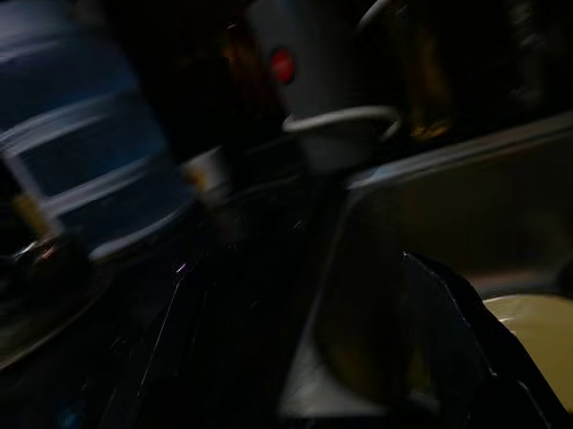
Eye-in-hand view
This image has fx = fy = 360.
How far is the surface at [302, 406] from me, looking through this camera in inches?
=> About 7.8 in.
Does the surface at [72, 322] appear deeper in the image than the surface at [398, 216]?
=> No.
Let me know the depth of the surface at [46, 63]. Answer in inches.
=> About 20.5 in.
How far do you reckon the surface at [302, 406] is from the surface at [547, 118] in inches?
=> About 16.5 in.
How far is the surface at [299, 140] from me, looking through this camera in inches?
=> About 20.4 in.
